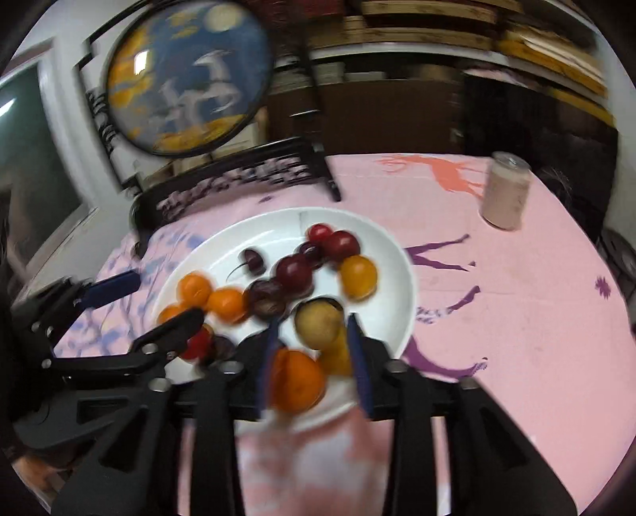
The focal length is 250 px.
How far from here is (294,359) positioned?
142 millimetres

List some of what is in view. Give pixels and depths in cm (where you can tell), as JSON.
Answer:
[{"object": "pale can", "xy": [505, 191], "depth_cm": 22.2}, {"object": "tan round fruit", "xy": [319, 324]}]

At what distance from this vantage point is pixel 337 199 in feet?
1.198

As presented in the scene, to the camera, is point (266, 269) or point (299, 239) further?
point (299, 239)

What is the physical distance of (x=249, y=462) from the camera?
5.15 inches

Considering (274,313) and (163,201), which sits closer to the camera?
(274,313)

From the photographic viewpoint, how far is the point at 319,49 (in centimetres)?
74.2

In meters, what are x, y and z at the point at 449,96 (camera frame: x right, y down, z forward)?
(0.542, -0.653, 0.708)

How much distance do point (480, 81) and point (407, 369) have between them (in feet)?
3.370

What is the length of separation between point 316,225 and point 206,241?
0.140 metres

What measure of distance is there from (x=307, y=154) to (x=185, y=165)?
1155mm

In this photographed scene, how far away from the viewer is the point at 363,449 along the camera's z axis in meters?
0.128

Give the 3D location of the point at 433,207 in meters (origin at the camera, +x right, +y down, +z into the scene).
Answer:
(0.166, -0.072, 0.310)

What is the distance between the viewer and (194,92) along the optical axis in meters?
0.284

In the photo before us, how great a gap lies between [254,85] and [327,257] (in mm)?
295

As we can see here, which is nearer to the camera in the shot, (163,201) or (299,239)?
(299,239)

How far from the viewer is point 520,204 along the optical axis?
0.724 ft

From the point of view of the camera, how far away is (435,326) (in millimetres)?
187
